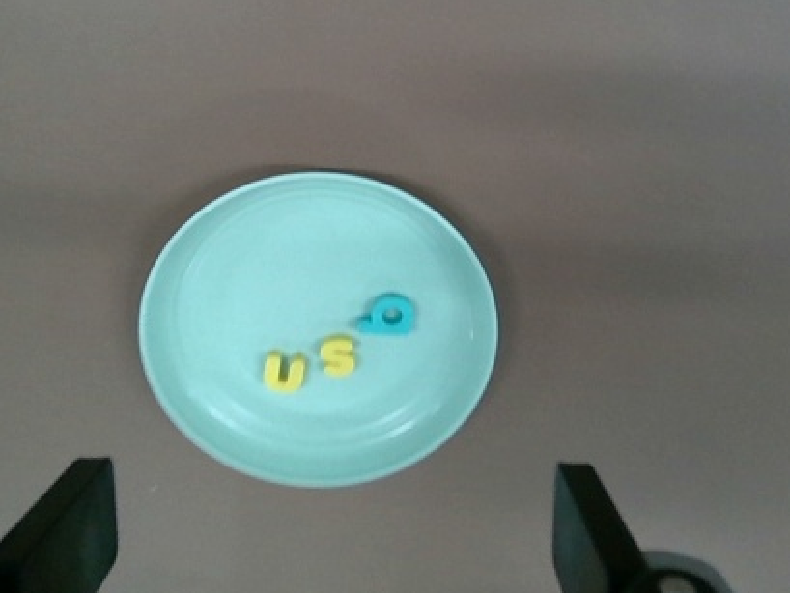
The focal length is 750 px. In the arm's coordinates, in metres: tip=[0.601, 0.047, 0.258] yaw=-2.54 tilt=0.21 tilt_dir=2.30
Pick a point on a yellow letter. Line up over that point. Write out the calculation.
Yellow letter: at (337, 350)
Spot straight below the gripper: (352, 180)
Offset right in the picture ≈ -0.013 m
Offset up in the picture ≈ -0.107 m
Picture right, in the arm's axes = (cos(yaw), sin(yaw)) = (cos(-2.54), sin(-2.54)) = (-0.824, -0.566)
Picture up, in the arm's axes = (-sin(yaw), cos(yaw)) = (0.566, -0.824)
Move = offset right × picture right + offset up × picture up = -0.013 × (-0.824, -0.566) + (-0.107) × (0.566, -0.824) = (-0.050, 0.096) m
Target = tip + move = (0.601, 0.047) + (-0.050, 0.096) = (0.551, 0.143) m
Distance to move = √((-0.050)² + 0.096²) = 0.108 m
Already lined up (within 0.02 m)? 0.108 ≥ 0.02, so no
